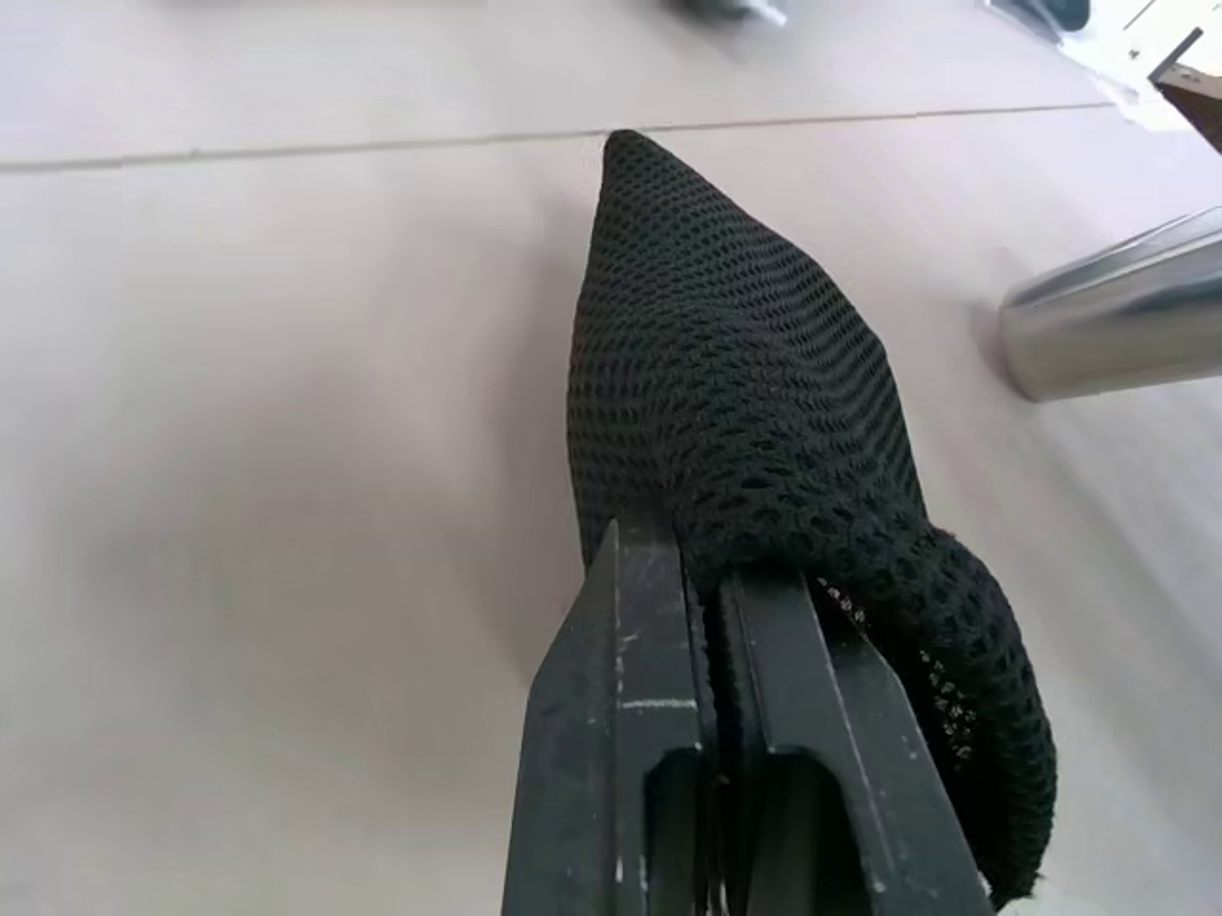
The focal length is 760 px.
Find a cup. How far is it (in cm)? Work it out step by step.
Position in the image: (1116, 319)
Opposite edges: (1104, 250), (1126, 388)
Span in pixels = sqrt((1126 - 1104)**2 + (388 - 250)**2) = 140 px
True span ~ 4.7 cm
Distance = focal length * true span / span in pixels = 760 * 4.7 / 140 = 25.5 cm
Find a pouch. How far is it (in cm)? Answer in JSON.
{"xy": [737, 380], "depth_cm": 10.2}
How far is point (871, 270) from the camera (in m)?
0.270
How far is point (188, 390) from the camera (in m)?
0.144
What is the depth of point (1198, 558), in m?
0.268
